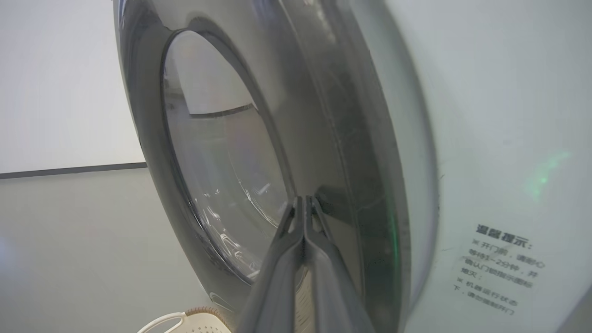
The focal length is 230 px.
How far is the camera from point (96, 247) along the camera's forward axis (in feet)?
2.433

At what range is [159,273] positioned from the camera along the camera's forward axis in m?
0.653

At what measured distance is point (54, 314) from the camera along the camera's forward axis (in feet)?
1.728

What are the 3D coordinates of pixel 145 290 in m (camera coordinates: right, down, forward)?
(-0.415, 0.348, 0.601)

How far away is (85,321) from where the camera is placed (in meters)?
0.515

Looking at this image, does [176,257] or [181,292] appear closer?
[181,292]

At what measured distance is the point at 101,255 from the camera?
2.329ft

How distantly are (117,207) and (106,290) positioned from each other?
475 millimetres

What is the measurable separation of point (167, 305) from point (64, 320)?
0.832 feet

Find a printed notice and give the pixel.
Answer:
(502,268)

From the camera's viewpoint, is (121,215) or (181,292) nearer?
(181,292)

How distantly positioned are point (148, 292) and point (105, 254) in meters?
0.269

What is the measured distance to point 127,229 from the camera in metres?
0.832

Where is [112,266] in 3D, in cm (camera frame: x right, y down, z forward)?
(-57.4, 31.9, 67.6)

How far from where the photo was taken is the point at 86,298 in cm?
57.1

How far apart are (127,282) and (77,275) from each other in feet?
0.592

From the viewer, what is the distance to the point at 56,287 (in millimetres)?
599
